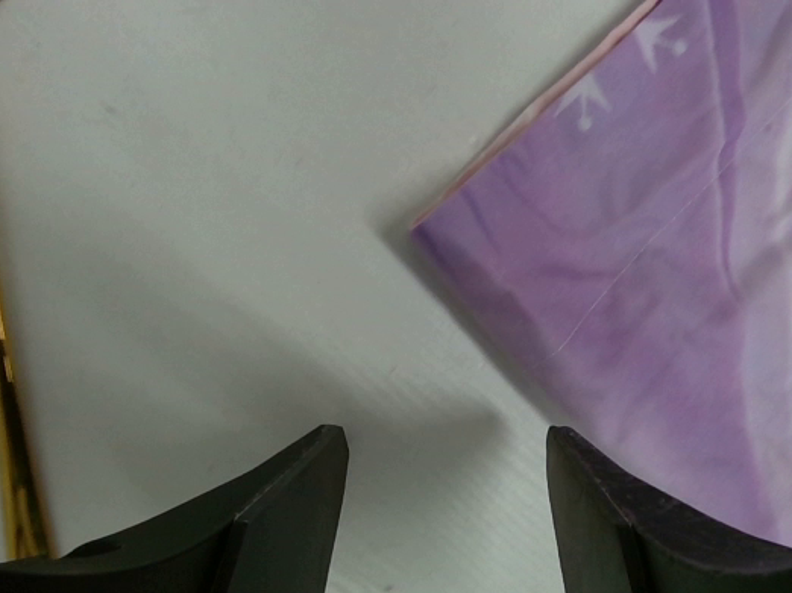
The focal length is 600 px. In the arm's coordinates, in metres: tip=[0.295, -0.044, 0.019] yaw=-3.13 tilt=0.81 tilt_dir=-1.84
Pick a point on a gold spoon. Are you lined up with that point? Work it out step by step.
Gold spoon: at (28, 523)
Spot straight below the gripper: (438, 433)
Offset right in the picture ≈ -0.093 m
Offset up in the picture ≈ -0.014 m
Picture right, in the arm's axes = (cos(yaw), sin(yaw)) = (cos(-3.13), sin(-3.13)) = (-1.000, -0.012)
Picture up, in the arm's axes = (-sin(yaw), cos(yaw)) = (0.012, -1.000)
Move = offset right × picture right + offset up × picture up = -0.093 × (-1.000, -0.012) + (-0.014) × (0.012, -1.000) = (0.093, 0.015) m
Goal = tip + move = (0.295, -0.044) + (0.093, 0.015) = (0.388, -0.029) m
Distance to move = √(0.093² + 0.015²) = 0.094 m
Lined up (within 0.02 m)? 0.094 ≥ 0.02, so no
